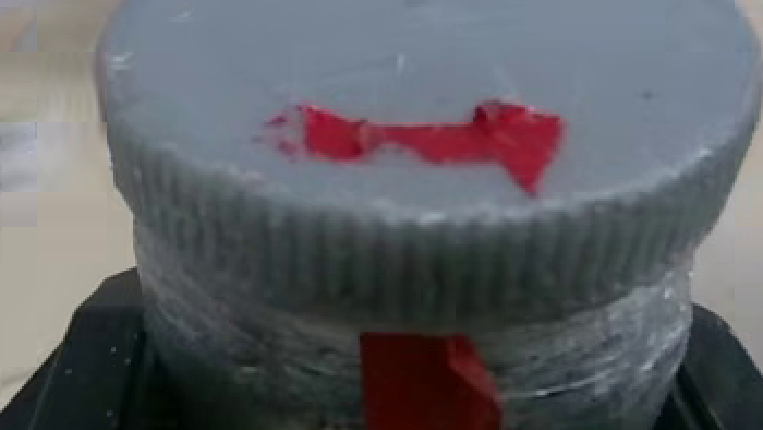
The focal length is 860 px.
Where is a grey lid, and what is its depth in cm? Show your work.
Position in the image: (410, 3)
Edge pixels: (109, 143), (762, 72)
Size in pixels = √((762 − 109)² + (143 − 72)²) = 657 px
True size ≈ 4.6 cm
Distance = focal length × true size ÷ size in pixels = 860 × 4.6 ÷ 657 = 6.0 cm
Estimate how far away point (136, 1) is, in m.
0.068
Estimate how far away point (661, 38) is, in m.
0.063
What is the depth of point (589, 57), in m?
0.061
